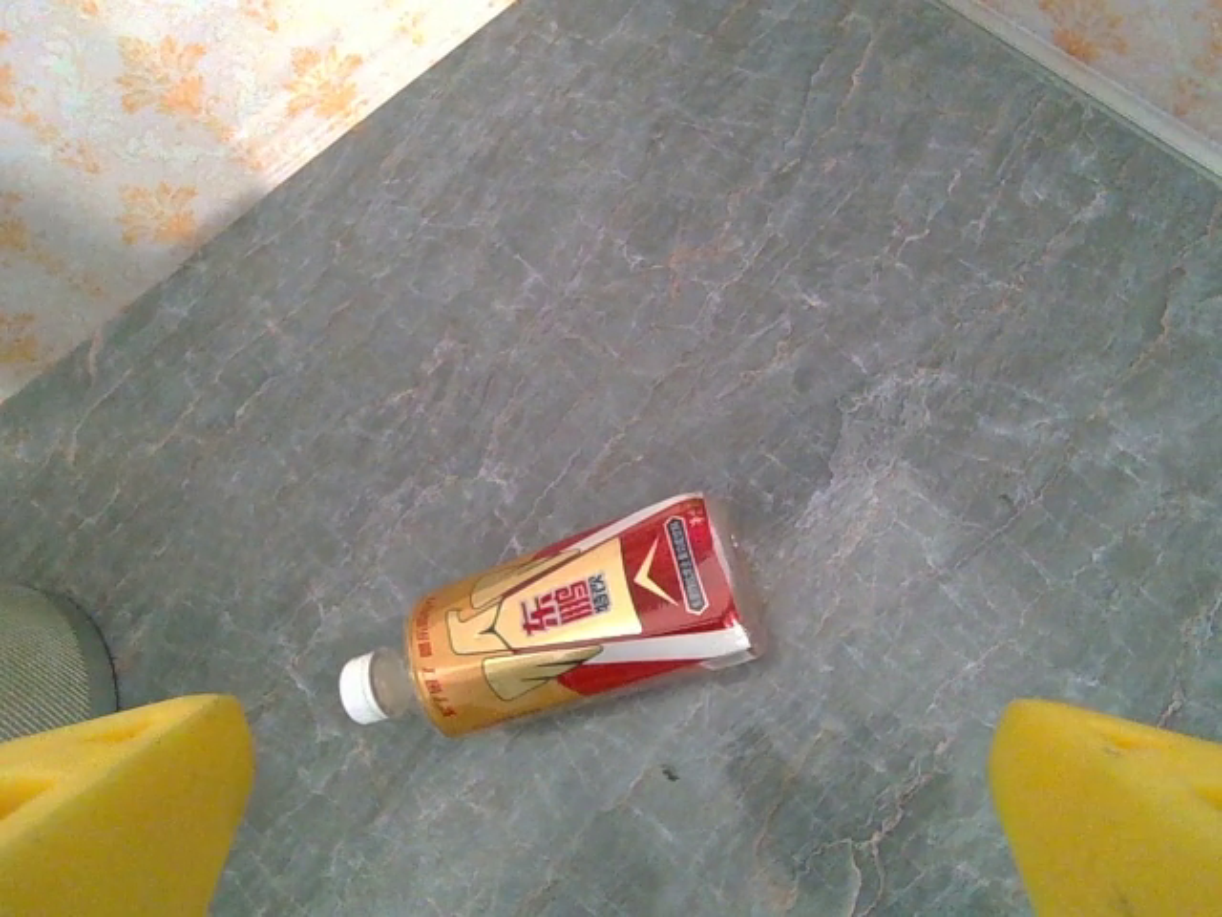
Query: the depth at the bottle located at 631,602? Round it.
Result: 28 centimeters
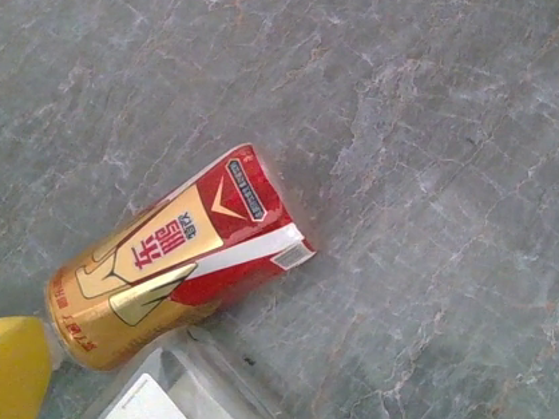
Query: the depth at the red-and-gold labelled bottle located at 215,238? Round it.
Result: 26 centimeters
